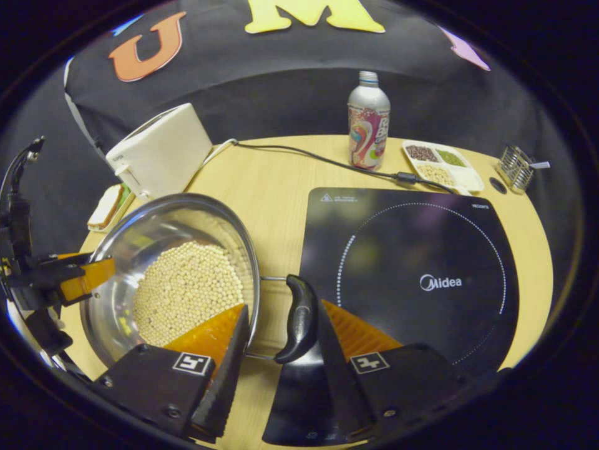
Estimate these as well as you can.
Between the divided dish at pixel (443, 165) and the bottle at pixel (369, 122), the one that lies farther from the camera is the divided dish.
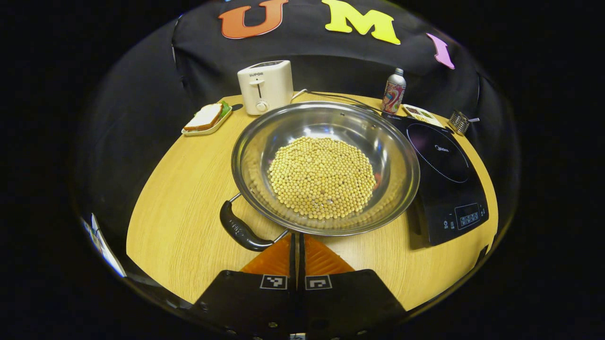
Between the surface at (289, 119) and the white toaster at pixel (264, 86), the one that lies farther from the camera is the white toaster at pixel (264, 86).
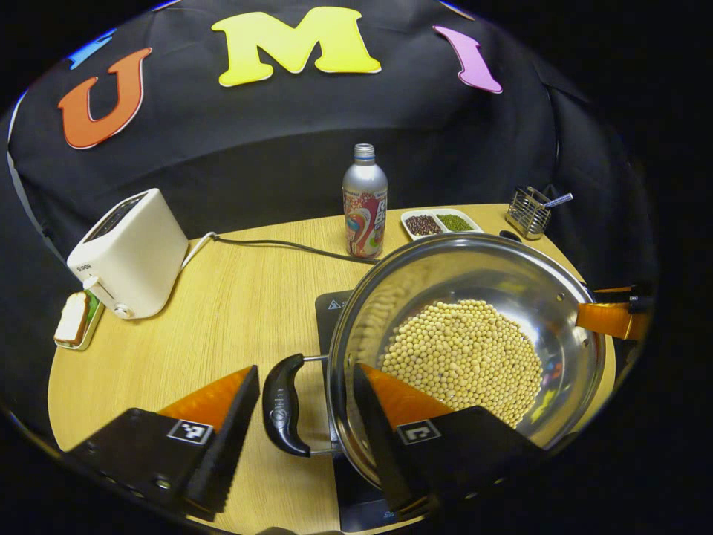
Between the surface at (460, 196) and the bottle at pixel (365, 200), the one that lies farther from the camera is the surface at (460, 196).
